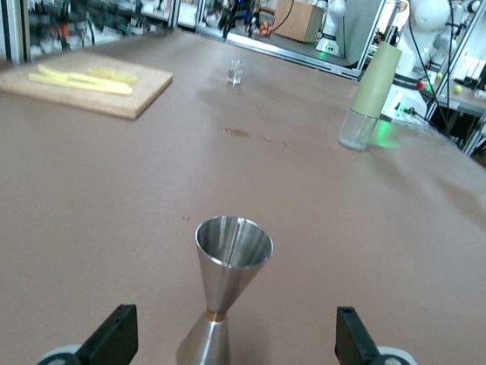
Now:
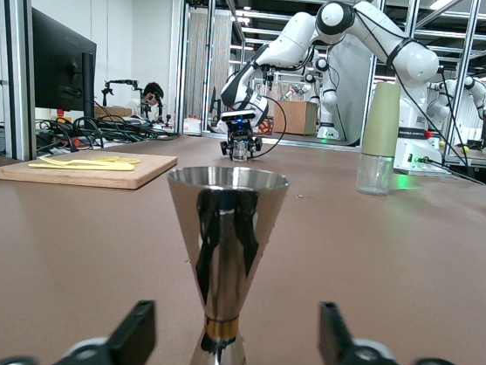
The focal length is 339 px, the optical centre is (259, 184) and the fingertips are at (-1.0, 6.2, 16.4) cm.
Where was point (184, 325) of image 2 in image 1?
[184, 283]
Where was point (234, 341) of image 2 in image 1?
[225, 320]
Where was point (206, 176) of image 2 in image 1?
[217, 236]
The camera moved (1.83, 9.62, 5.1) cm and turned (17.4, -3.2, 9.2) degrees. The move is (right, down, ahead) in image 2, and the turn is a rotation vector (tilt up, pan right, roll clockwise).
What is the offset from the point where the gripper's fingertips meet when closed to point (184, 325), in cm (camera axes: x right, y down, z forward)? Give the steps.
In image 1: (184, 283)
Lens distortion: small
Corrected for the turn = (184, 283) rotated by (-17.4, 3.2, -9.2) degrees = (222, 419)
Shift in y = 419 - 325 = 94 px
Pixels from centre = 419 - 184 = 235 px
Depth = (focal length * move down - pixels from centre * move ahead) / shift = (339 * 9.62 - 235 * 5.1) / 94 = (3261.18 - 1198.5) / 94 = 2062.68 / 94 = 21.9 cm
Right of the camera = (x - centre x) * depth / focal length = (184 - 259) * 21.9 / 339 = -4.8 cm
Down from the camera = (y - centre y) * depth / focal length = (325 - 184) * 21.9 / 339 = 9.1 cm
From the fingertips = (right, down, depth) - fingertips = (-4.8, 9.1, 21.9) - (-1.0, 6.2, 16.4) = (-3.8, 2.9, 5.5) cm
Would closing now pinch that exact spot? no
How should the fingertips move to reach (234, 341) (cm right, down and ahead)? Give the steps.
In image 1: (225, 320)
Lens distortion: small
Corrected for the turn = (225, 320) rotated by (-17.4, 3.2, -9.2) degrees = (275, 463)
Shift in y = 463 - 341 = 122 px
Pixels from centre = 463 - 184 = 279 px
Depth = (focal length * move down - pixels from centre * move ahead) / shift = (339 * 9.62 - 279 * 5.1) / 122 = (3261.18 - 1422.9) / 122 = 1838.28 / 122 = 15.1 cm
Right of the camera = (x - centre x) * depth / focal length = (234 - 259) * 15.1 / 339 = -1.1 cm
Down from the camera = (y - centre y) * depth / focal length = (341 - 184) * 15.1 / 339 = 7.0 cm
From the fingertips = (right, down, depth) - fingertips = (-1.1, 7.0, 15.1) - (-1.0, 6.2, 16.4) = (-0.1, 0.8, -1.3) cm
Would closing now pinch that exact spot? yes
